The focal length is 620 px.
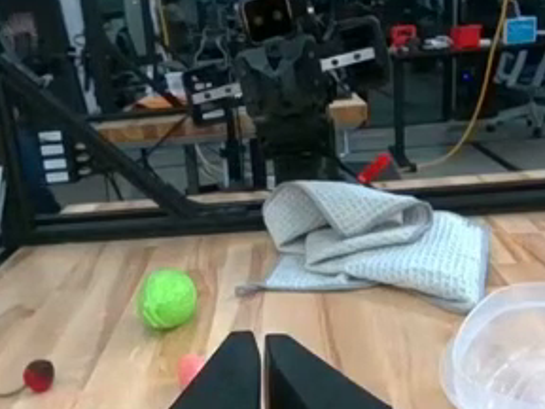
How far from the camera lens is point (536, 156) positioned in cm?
385.6

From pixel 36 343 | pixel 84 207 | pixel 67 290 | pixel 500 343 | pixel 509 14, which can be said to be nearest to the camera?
pixel 500 343

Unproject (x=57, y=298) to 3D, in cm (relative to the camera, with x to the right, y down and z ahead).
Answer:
(-21.6, 9.4, 60.0)

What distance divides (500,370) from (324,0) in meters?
0.393

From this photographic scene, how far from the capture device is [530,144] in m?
4.135

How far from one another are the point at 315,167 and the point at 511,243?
0.226 m

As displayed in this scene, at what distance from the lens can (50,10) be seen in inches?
142.87

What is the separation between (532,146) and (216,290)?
3.893 m

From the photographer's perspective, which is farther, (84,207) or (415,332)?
(84,207)

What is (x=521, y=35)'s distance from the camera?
361.0 cm

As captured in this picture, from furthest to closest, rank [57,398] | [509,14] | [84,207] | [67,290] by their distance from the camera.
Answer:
[509,14] → [84,207] → [67,290] → [57,398]

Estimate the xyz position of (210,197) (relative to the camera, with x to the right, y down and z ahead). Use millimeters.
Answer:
(-90, -9, 884)

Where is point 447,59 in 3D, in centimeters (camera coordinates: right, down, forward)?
(99.9, -82.9, 375.5)

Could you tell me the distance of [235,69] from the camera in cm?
57.2

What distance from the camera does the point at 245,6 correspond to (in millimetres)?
583

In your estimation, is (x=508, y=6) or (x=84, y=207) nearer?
(x=84, y=207)

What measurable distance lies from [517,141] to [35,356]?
4233mm

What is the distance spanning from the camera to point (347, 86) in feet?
1.942

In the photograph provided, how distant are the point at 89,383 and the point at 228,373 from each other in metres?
0.395

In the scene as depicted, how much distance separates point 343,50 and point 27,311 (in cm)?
38.5

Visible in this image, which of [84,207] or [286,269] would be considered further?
[84,207]

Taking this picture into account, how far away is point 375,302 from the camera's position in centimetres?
54.6

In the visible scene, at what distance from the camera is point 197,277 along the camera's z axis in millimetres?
627
